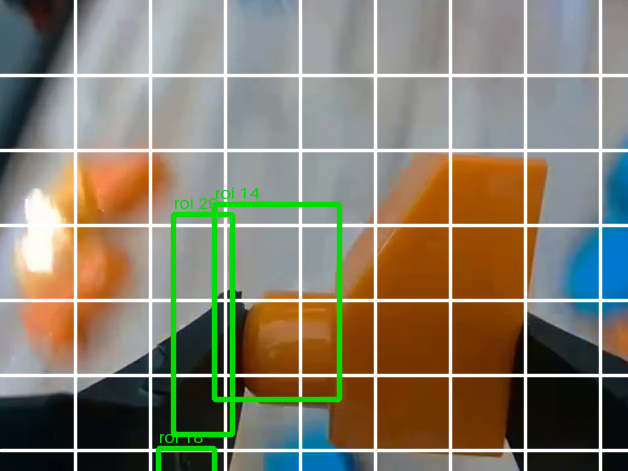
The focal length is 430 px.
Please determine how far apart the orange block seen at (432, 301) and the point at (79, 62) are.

Approx. 529 mm.

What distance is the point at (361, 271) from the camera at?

Approx. 87 mm.

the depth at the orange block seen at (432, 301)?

Approx. 84 mm.

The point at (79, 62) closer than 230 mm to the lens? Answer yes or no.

No.

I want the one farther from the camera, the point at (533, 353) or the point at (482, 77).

The point at (482, 77).

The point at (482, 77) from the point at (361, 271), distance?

Approx. 340 mm.

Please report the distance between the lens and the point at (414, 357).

Approx. 87 mm.

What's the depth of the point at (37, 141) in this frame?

Approx. 460 mm.

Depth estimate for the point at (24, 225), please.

Approx. 432 mm.

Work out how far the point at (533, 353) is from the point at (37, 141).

Approx. 523 mm.

